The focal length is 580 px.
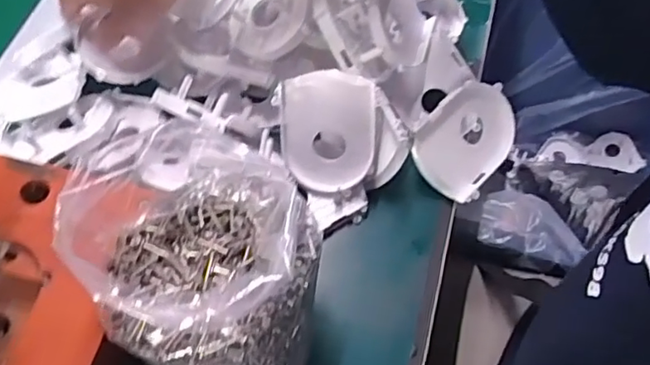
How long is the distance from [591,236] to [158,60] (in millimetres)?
557

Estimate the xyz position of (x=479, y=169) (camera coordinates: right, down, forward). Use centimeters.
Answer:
(11.5, -1.0, 43.4)

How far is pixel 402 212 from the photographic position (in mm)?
434

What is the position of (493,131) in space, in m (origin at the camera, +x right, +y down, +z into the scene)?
(0.127, -0.038, 0.437)

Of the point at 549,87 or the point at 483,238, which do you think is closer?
the point at 483,238

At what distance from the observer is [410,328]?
1.328 feet

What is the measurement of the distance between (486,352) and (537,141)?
488 mm

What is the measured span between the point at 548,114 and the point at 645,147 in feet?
0.550

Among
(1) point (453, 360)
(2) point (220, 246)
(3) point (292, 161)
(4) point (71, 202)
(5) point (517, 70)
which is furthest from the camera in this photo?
(5) point (517, 70)

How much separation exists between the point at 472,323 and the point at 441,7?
292 millimetres

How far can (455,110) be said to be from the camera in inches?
16.81

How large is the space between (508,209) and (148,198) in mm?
384

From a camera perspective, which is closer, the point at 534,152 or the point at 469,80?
the point at 469,80

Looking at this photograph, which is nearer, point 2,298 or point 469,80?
point 2,298

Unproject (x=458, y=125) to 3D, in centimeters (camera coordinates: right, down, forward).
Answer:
(9.9, -4.2, 43.2)

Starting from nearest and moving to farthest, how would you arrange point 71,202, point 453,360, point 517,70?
point 71,202 < point 453,360 < point 517,70

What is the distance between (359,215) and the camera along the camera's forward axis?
1.392ft

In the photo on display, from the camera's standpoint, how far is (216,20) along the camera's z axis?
44.6 centimetres

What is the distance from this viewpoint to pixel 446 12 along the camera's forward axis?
493 millimetres

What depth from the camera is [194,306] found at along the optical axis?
0.901ft

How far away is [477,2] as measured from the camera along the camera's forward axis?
528mm

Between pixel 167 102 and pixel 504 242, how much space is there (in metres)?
0.361

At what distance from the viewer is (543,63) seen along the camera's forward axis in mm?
853
